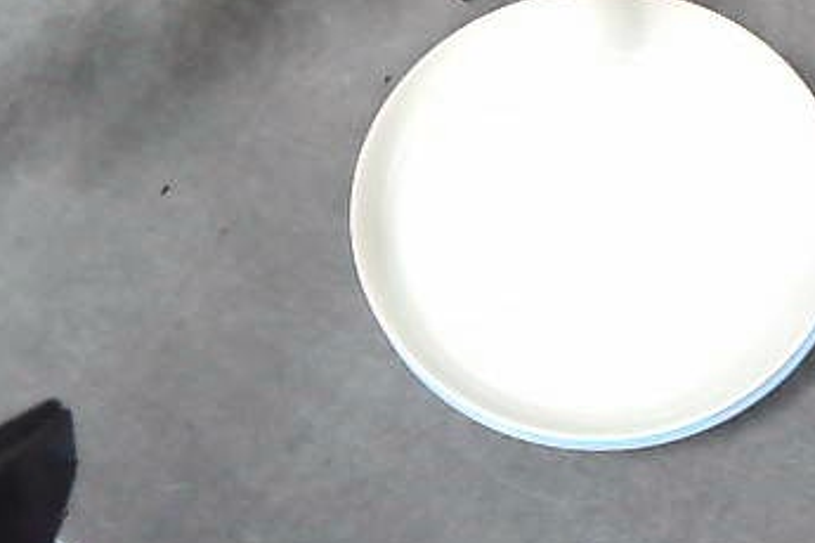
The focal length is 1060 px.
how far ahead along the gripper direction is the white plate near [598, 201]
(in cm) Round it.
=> Something like 33 centimetres.
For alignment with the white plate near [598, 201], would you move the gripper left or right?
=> Going by the photo, right.
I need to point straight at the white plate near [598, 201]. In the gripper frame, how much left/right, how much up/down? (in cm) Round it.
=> The gripper should go 6 centimetres right and 11 centimetres down.
